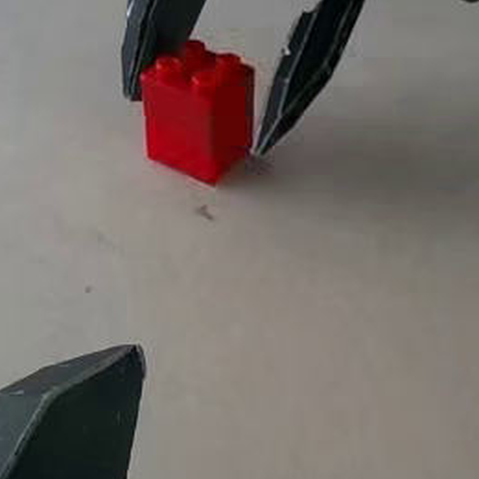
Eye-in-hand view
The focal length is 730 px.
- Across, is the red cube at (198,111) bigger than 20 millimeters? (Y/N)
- Y
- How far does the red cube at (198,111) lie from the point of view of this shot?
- ~260 millimeters
